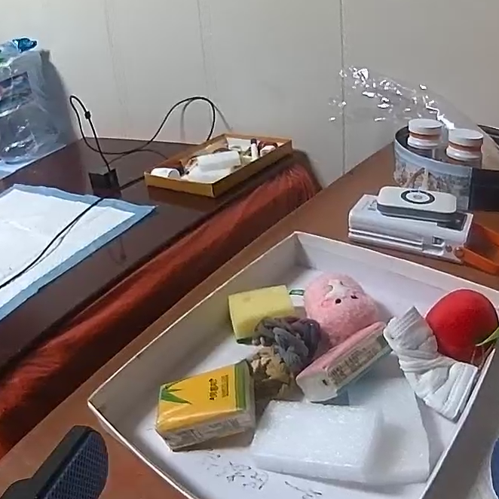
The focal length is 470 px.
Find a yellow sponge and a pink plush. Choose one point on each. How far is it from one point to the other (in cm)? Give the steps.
Yellow sponge: pixel (261, 311), depth: about 42.9 cm
Pink plush: pixel (344, 304), depth: about 41.4 cm
Gap in the image plane: about 7.5 cm
Depth gap = 42.9 - 41.4 = 1.5 cm
Straight-line distance = sqrt(gap in the image plane^2 + depth gap^2) = sqrt(7.5^2 + 1.5^2) = 7.6 cm
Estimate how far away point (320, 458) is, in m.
0.302
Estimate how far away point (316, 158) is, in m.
1.056
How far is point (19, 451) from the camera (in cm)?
33.4
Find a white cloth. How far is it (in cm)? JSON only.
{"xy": [430, 362], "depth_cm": 34.8}
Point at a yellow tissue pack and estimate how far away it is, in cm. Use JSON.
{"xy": [205, 408], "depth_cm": 32.8}
